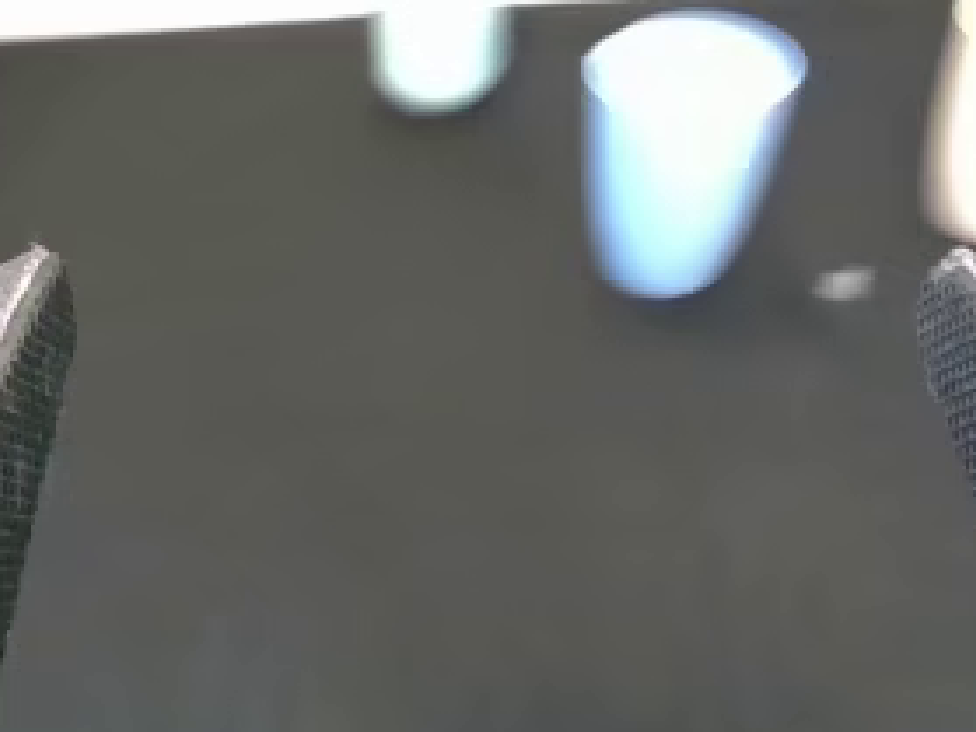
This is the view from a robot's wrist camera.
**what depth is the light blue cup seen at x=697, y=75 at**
Depth: 47.6 centimeters.

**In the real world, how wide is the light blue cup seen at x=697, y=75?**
That'd be about 7.7 centimeters.

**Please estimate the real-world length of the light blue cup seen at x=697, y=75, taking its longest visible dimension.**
Looks like 12.0 centimeters.

